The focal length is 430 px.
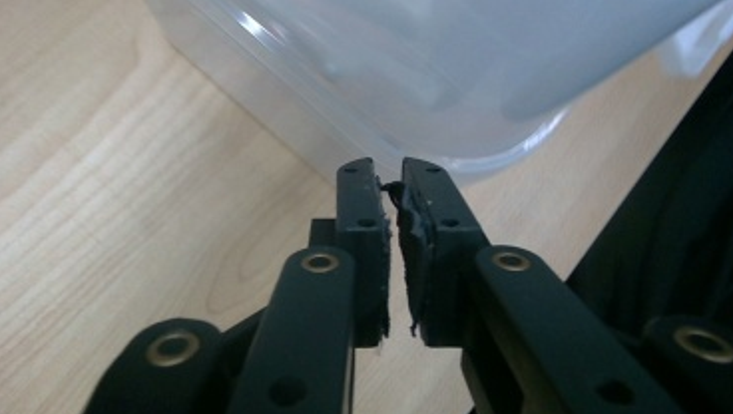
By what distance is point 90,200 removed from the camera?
0.679ft

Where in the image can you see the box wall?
(453, 54)

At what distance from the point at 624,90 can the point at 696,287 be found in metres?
0.118

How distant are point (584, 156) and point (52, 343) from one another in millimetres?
289

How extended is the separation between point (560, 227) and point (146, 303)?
0.217 meters

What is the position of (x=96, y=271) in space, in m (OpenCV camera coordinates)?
(-0.130, 0.031, 0.202)

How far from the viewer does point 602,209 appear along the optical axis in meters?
0.242

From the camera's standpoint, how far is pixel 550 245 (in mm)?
236

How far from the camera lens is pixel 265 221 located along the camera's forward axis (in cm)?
21.7

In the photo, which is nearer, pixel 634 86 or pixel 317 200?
pixel 317 200

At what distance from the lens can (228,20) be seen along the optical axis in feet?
0.408

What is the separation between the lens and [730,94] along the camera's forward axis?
0.282 m

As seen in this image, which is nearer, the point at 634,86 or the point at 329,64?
the point at 329,64

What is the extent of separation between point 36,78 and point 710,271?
1.220 ft

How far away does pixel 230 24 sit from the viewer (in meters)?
0.125

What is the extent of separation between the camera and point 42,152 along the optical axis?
0.681ft

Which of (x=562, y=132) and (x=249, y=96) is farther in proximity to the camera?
(x=562, y=132)

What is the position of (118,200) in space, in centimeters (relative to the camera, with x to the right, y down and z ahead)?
(-12.3, -0.3, 20.9)
